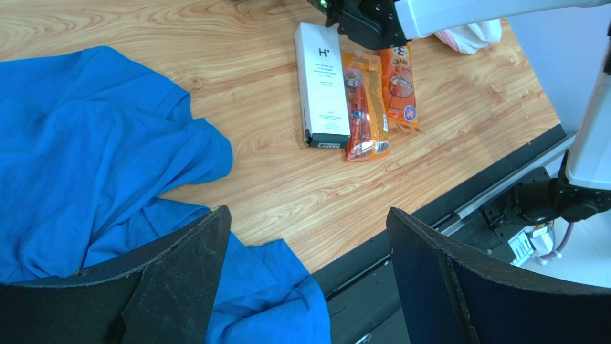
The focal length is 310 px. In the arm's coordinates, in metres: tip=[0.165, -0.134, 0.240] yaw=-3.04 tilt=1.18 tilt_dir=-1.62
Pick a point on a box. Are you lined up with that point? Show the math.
Box: at (317, 38)
Going straight down, the gripper lands at: (238, 241)
Error right in the image ≈ 0.082 m
Error up in the image ≈ 0.276 m
Image right, in the arm's axes = (cos(yaw), sin(yaw)) = (cos(-3.04), sin(-3.04)) = (-0.995, -0.101)
Image up, in the arm's axes = (-sin(yaw), cos(yaw)) = (0.101, -0.995)
Move = error right · image right + error up · image up = 0.082 · (-0.995, -0.101) + 0.276 · (0.101, -0.995) = (-0.054, -0.283) m
Target = tip + move = (0.165, -0.134) + (-0.054, -0.283) = (0.111, -0.417) m
Distance to move = √((-0.054)² + (-0.283)²) = 0.288 m
Lined up (within 0.02 m)? 0.288 ≥ 0.02, so no
